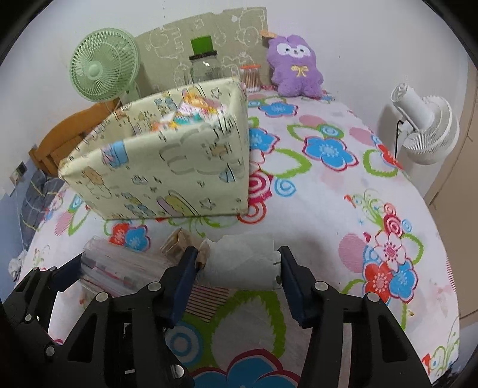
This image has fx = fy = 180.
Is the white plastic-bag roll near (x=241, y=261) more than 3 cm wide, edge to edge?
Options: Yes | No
Yes

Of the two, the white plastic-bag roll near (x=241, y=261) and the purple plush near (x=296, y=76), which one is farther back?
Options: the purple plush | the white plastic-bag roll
the purple plush

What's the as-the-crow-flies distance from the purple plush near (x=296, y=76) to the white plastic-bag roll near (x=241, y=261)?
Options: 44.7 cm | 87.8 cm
44.7 cm

